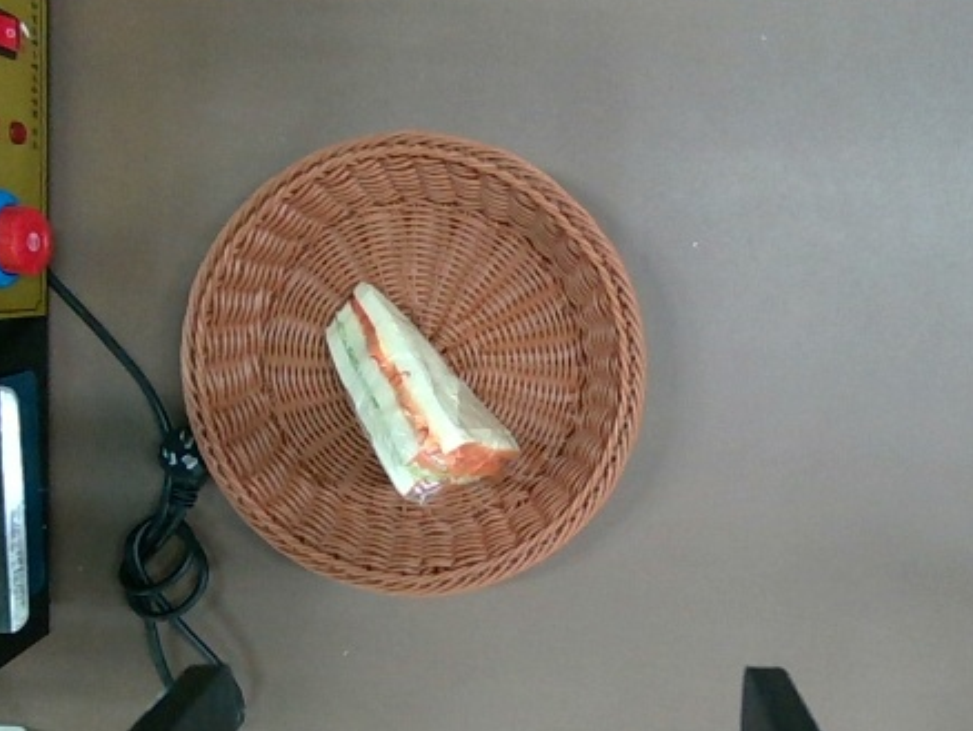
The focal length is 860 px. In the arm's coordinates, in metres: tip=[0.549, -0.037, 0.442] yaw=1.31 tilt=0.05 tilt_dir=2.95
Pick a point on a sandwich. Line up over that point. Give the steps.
Sandwich: at (412, 394)
Where the gripper would land: (539, 407)
Offset right in the image: about -0.072 m
Offset up in the image: about 0.019 m
Image right, in the arm's axes = (cos(yaw), sin(yaw)) = (cos(1.31), sin(1.31)) = (0.258, 0.966)
Image up, in the arm's axes = (-sin(yaw), cos(yaw)) = (-0.966, 0.258)
Move = offset right * image right + offset up * image up = -0.072 * (0.258, 0.966) + 0.019 * (-0.966, 0.258) = (-0.037, -0.065) m
Goal = tip + move = (0.549, -0.037) + (-0.037, -0.065) = (0.512, -0.102) m
Length of the move = sqrt((-0.037)^2 + (-0.065)^2) = 0.075 m
Lined up to begin with (within 0.02 m)? 0.075 >= 0.02, so no
